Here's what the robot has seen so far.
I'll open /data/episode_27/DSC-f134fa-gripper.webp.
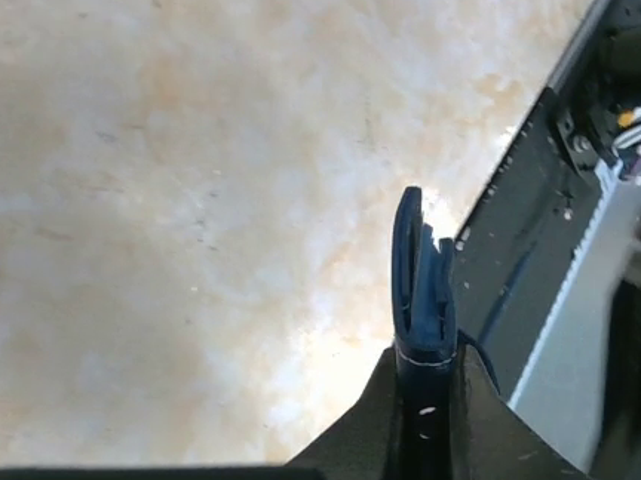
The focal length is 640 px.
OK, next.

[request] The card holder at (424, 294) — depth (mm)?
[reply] 124 millimeters
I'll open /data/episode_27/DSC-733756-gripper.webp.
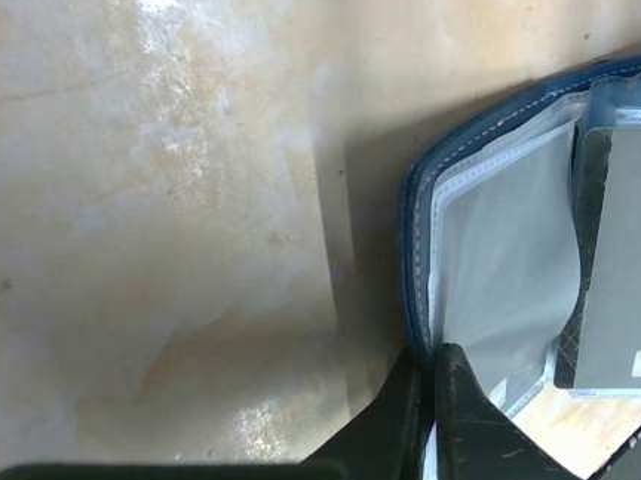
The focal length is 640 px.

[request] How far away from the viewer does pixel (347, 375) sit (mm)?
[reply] 143 millimeters
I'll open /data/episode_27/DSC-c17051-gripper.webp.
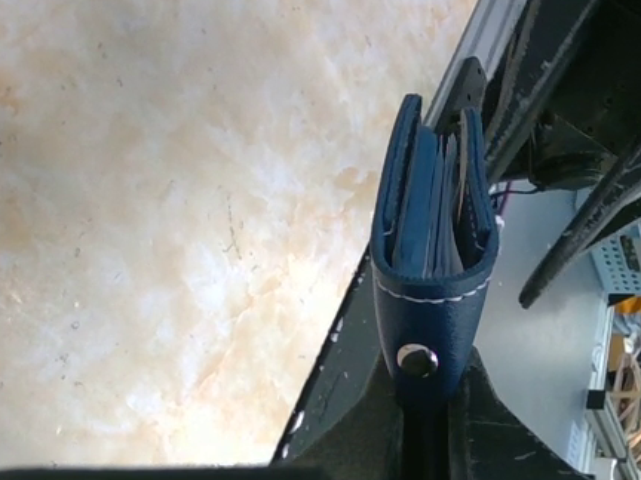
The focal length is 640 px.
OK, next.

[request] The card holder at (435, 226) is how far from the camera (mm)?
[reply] 117 millimeters
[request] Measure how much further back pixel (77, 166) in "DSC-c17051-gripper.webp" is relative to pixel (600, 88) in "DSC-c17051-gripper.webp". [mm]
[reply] 70 millimeters
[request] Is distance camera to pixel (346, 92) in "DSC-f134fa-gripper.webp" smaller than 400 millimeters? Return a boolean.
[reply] true
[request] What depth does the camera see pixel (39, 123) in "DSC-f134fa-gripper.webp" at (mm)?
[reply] 231 millimeters
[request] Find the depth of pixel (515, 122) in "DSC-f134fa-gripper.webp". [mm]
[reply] 420 millimeters
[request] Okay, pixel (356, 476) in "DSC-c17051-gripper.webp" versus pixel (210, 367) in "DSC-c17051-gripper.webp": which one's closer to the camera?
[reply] pixel (356, 476) in "DSC-c17051-gripper.webp"
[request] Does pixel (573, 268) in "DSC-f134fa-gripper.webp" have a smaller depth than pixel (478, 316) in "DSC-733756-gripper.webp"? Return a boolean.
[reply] false
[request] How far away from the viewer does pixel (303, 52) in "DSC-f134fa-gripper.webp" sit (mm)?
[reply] 301 millimeters
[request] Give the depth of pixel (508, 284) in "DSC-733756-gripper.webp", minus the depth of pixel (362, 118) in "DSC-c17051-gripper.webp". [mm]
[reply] -300 millimeters
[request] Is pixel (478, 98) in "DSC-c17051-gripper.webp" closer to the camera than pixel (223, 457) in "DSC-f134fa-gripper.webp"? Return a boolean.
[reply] false
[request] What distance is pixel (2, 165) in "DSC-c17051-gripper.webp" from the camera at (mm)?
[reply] 254 millimeters
